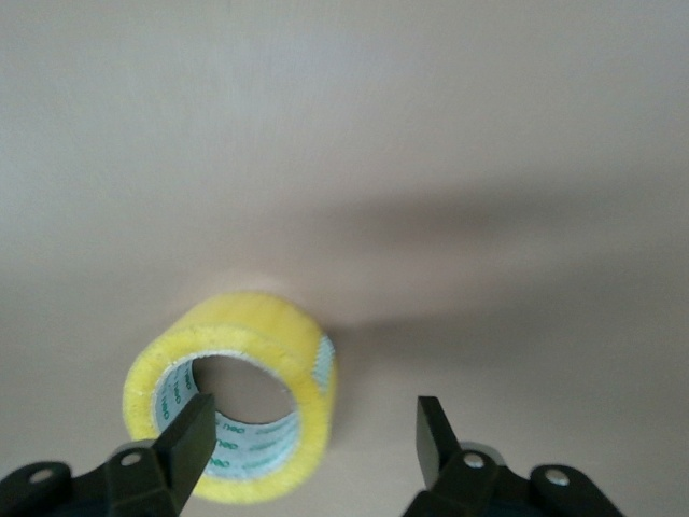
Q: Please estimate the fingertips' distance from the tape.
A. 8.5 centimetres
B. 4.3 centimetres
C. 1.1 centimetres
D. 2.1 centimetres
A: A
